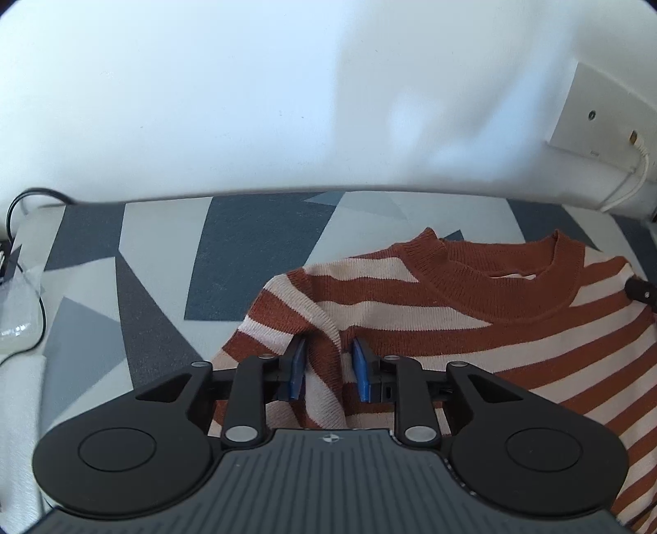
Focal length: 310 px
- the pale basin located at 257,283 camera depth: not visible
